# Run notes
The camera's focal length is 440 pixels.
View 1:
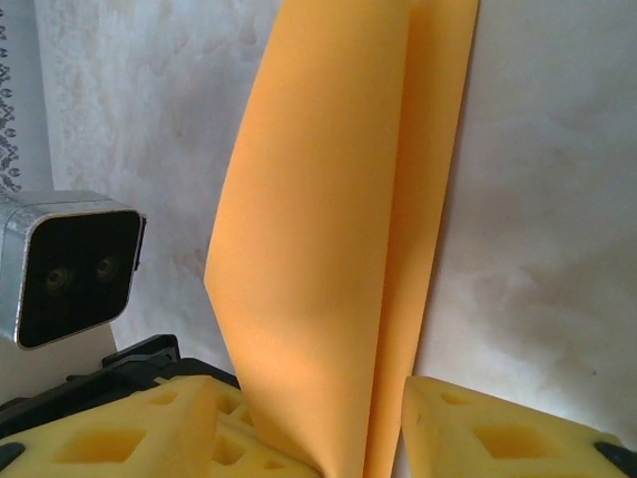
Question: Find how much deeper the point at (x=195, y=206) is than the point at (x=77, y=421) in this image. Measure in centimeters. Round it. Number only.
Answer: 17

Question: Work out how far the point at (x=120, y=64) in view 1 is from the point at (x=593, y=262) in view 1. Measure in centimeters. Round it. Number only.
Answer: 33

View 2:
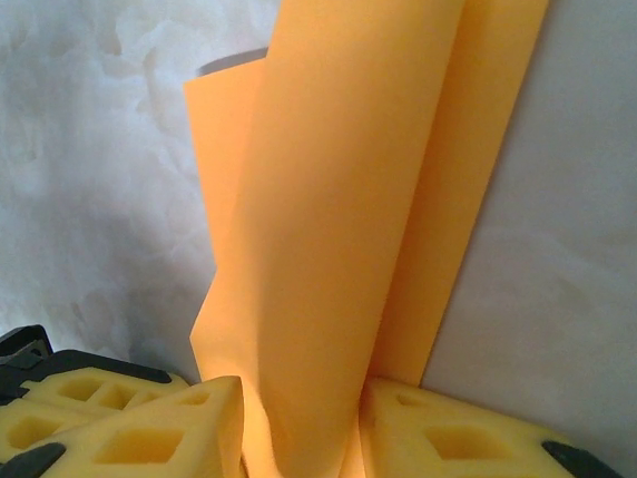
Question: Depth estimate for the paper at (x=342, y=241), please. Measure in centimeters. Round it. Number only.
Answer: 7

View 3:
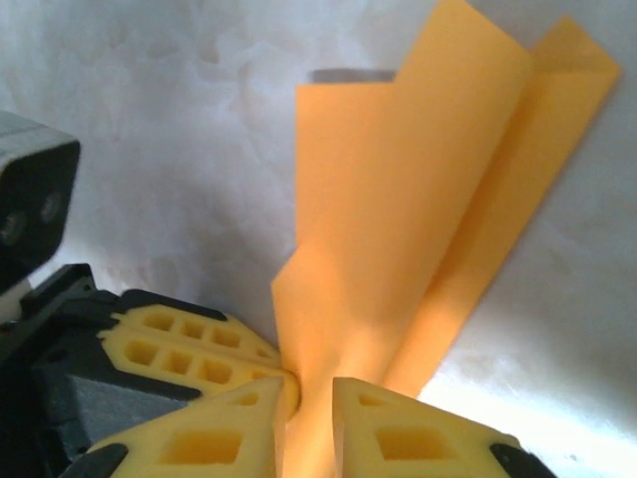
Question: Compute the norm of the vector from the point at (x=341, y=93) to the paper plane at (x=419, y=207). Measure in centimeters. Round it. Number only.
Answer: 4

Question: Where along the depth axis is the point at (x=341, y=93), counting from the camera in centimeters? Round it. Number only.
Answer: 12

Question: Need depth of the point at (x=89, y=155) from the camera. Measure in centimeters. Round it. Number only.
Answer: 24

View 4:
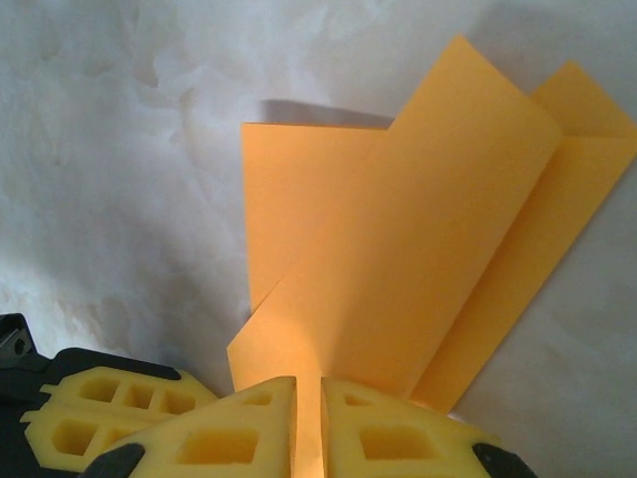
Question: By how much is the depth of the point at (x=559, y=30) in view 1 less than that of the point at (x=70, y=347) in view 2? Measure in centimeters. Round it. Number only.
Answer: 11

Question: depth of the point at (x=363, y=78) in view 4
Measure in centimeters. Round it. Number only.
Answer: 9

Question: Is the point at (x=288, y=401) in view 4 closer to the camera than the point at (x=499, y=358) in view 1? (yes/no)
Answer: yes

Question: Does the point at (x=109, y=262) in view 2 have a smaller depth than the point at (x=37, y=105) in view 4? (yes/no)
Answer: yes

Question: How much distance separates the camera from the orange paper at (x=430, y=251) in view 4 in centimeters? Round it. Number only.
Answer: 8

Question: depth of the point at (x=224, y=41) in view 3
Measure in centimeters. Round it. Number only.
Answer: 15

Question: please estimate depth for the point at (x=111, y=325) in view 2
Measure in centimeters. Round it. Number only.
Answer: 17

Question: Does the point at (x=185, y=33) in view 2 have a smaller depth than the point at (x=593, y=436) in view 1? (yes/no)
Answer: no

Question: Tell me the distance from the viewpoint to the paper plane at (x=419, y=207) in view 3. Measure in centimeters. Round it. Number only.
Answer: 11

